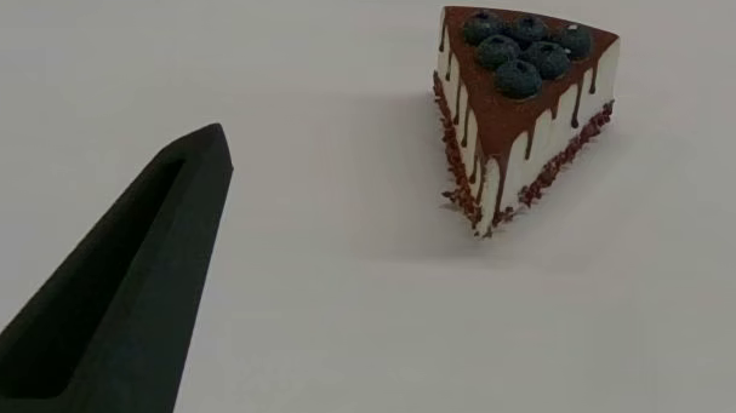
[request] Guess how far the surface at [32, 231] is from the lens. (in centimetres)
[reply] 27.7 cm.
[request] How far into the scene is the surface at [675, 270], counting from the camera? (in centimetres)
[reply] 25.7 cm.
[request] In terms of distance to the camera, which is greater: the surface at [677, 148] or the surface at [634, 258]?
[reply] The surface at [677, 148].
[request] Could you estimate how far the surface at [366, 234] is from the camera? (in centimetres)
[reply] 27.3 cm.
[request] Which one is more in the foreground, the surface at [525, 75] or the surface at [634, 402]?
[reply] The surface at [634, 402].
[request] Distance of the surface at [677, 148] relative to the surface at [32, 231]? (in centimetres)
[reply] 24.0 cm.
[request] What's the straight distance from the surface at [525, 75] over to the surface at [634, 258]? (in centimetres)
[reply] 7.3 cm.
